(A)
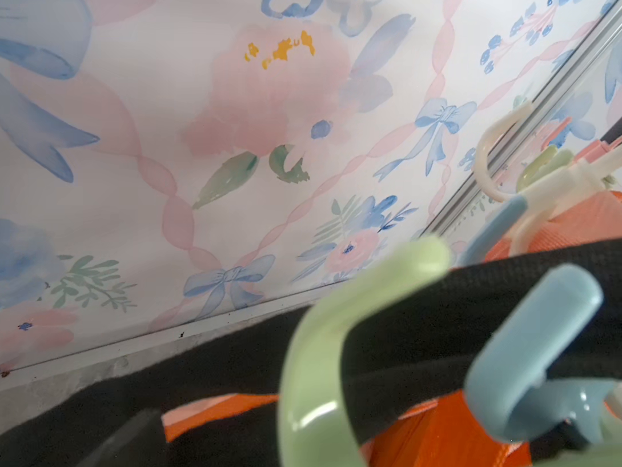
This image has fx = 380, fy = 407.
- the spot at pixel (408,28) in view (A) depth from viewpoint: 0.413 meters
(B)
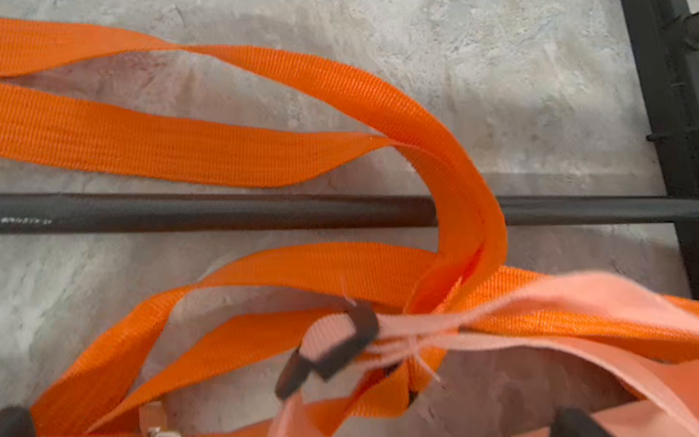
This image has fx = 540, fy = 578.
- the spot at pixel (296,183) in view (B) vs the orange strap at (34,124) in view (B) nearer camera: the orange strap at (34,124) in view (B)
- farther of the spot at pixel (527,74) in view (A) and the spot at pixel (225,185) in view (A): the spot at pixel (527,74) in view (A)
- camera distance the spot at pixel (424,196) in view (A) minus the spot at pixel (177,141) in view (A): 0.382 meters
